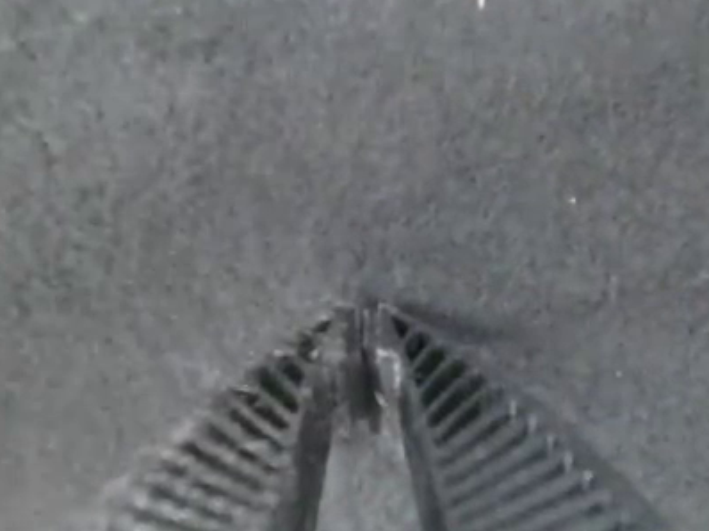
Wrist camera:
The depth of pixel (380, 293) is 0.124 m.
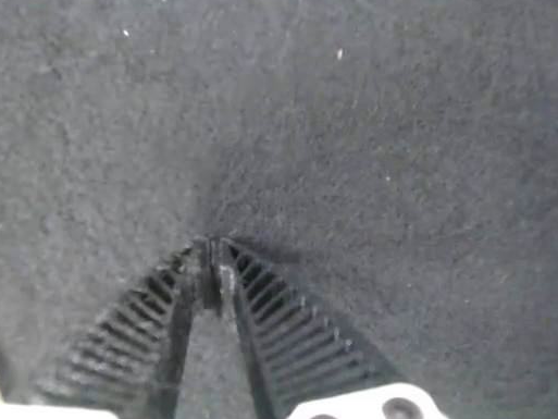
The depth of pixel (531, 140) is 0.118 m.
